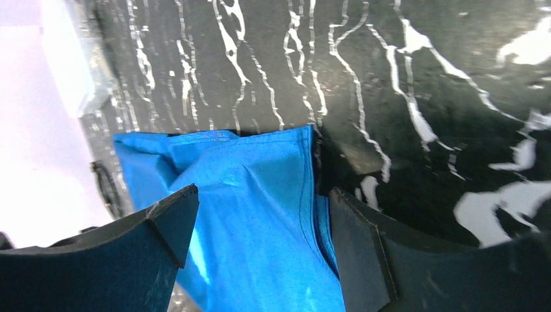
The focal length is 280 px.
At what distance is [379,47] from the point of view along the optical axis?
0.368 feet

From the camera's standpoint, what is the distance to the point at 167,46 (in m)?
0.245

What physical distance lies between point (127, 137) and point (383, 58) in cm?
39.8

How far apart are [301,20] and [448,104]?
0.253 feet

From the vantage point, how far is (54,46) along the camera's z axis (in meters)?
0.412

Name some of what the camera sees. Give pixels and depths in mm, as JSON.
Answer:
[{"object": "napkin", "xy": [253, 221], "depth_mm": 215}]

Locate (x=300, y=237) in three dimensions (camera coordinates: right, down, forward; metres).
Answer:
(0.015, 0.049, 0.175)

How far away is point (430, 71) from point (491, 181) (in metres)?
0.044

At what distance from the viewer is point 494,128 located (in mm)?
92

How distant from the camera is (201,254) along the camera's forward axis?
1.011 feet

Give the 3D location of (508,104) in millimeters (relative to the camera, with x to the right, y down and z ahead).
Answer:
(73, -17, 88)

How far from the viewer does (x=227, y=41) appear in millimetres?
183

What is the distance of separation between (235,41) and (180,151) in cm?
13.8

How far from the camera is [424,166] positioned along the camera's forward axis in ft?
0.371

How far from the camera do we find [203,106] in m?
0.230

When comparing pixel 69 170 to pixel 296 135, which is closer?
pixel 296 135

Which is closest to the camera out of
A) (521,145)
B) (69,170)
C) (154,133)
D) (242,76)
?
(521,145)

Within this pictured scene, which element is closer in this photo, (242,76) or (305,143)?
(305,143)
